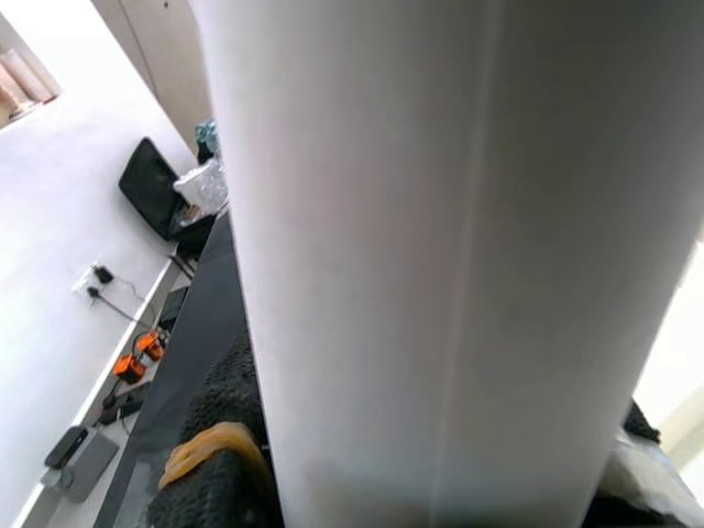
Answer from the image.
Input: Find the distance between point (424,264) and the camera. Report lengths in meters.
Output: 0.052 m.
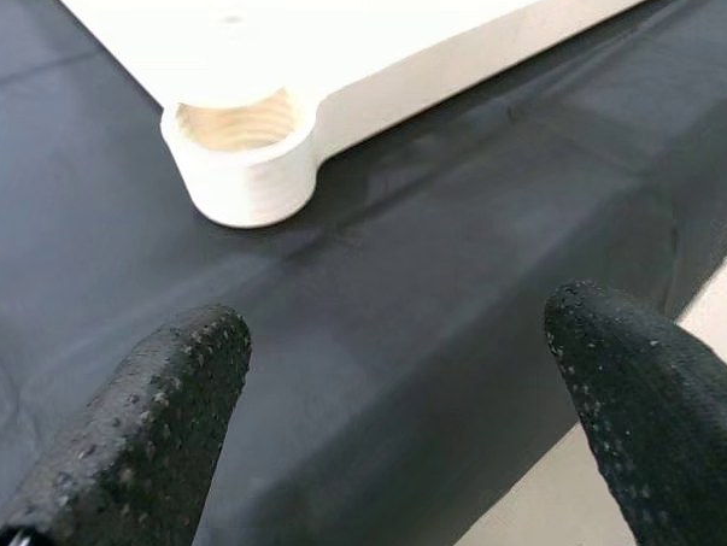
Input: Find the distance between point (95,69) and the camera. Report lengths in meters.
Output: 0.259 m.
